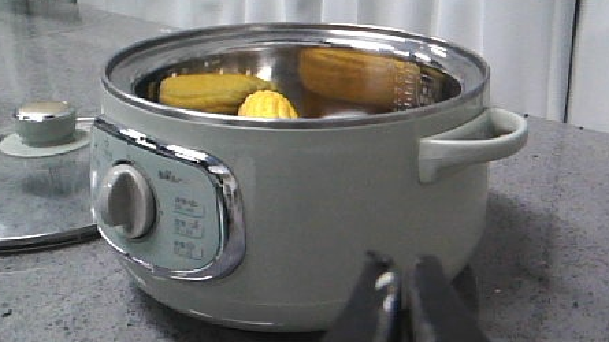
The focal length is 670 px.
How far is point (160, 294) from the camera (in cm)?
37.9
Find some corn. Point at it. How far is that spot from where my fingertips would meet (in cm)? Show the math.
Where the fingertips would meet: pixel (407, 301), depth: about 11.7 cm
Corn: pixel (266, 103), depth: about 50.0 cm
Forward = object depth - fingertip depth = 50.0 - 11.7 = 38.3 cm
Right of the fingertips: about -10.3 cm
Down from the fingertips: about -4.4 cm
Distance = sqrt(forward^2 + right^2 + down^2) = sqrt(38.3^2 + (-10.3)^2 + (-4.4)^2) = 39.9 cm
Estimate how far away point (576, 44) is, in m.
0.727
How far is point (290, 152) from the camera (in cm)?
33.1
